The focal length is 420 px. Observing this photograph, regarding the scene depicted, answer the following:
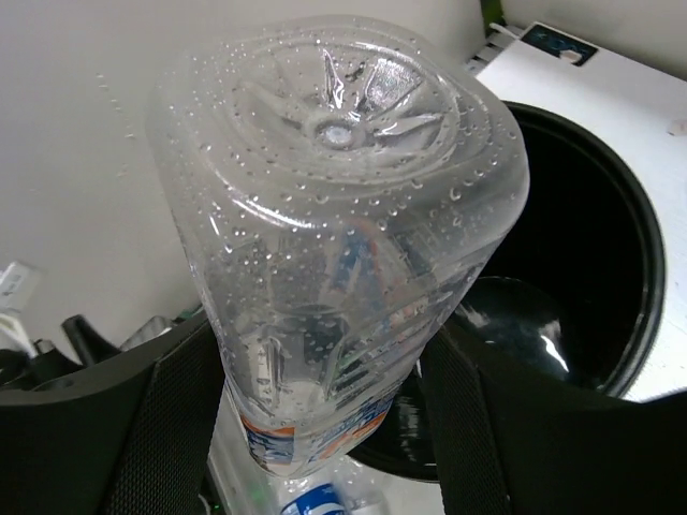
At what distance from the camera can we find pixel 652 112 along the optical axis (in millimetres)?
492

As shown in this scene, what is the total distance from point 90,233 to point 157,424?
59.0 cm

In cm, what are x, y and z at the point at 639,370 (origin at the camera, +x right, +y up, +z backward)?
(13.4, -4.8, -18.9)

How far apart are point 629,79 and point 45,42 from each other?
65.6 cm

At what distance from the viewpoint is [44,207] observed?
0.50 meters

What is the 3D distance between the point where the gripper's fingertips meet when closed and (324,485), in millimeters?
379

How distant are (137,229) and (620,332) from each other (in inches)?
22.94

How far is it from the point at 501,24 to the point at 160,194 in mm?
591

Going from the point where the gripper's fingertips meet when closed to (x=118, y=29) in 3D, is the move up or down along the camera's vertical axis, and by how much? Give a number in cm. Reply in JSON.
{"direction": "up", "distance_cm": 25.8}

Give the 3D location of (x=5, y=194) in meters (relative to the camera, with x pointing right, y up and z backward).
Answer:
(-0.382, 0.078, -0.469)

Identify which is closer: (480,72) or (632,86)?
(632,86)

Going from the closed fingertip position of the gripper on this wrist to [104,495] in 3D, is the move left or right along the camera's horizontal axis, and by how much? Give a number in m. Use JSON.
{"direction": "left", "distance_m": 0.026}

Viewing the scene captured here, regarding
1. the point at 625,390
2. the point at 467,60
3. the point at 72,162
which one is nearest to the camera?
the point at 625,390

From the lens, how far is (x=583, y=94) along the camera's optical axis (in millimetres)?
539

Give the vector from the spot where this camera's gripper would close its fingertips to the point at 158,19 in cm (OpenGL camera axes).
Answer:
(-19.0, 27.5, -29.0)

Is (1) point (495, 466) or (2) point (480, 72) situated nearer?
(1) point (495, 466)

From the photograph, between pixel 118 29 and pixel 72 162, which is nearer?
pixel 118 29

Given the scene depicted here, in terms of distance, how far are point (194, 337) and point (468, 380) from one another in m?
0.06

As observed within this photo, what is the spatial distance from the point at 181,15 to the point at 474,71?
1.434ft

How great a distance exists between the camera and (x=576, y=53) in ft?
1.86

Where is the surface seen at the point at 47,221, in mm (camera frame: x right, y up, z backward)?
(-367, 53, -515)

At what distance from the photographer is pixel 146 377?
0.262 feet

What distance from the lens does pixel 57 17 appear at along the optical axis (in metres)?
0.40

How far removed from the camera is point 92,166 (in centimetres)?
50.1

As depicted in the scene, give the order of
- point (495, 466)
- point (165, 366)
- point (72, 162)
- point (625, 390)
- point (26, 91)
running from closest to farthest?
point (495, 466)
point (165, 366)
point (625, 390)
point (26, 91)
point (72, 162)

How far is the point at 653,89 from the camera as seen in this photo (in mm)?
501

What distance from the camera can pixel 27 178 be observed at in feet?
1.54
